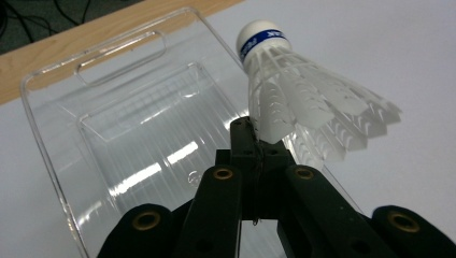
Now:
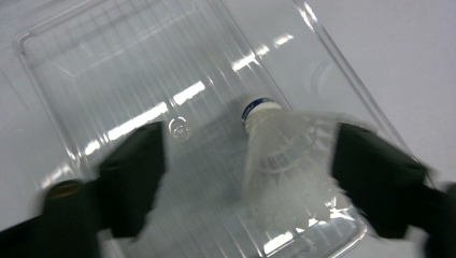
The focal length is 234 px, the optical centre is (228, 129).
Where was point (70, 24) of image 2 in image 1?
[116, 107]
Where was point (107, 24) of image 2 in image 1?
[141, 105]
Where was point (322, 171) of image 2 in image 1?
hidden
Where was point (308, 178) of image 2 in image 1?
hidden
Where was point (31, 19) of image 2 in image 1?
[90, 106]
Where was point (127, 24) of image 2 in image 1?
[155, 105]
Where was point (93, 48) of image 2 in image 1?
[131, 122]
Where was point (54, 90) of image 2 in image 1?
[104, 152]
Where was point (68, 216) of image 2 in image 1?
on the gripper
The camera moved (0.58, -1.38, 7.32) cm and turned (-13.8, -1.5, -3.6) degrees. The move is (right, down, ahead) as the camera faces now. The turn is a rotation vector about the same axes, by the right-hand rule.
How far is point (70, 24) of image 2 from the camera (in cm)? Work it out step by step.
Same point in image 1: (116, 107)
Lens distortion: small
Without the rotation = (116, 107) rotated by (13.8, 1.5, 3.6) degrees = (121, 41)
Parallax in x = 121 - 70 = 51 px
Pixels from centre = 121 - 228 = -107 px
Depth = (focal length · move right - pixels from centre · move ahead) / parallax = (234 · 0.58 - (-107) · 7.32) / 51 = (135.72 - (-783.24)) / 51 = 918.96 / 51 = 18.0 cm
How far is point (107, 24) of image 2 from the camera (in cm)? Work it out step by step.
Same point in image 1: (141, 105)
Lens distortion: small
Without the rotation = (141, 105) rotated by (13.8, 1.5, 3.6) degrees = (147, 40)
Parallax in x = 147 - 107 = 40 px
Pixels from centre = 147 - 228 = -81 px
Depth = (focal length · move right - pixels from centre · move ahead) / parallax = (234 · 0.58 - (-81) · 7.32) / 40 = (135.72 - (-592.92)) / 40 = 728.64 / 40 = 18.2 cm
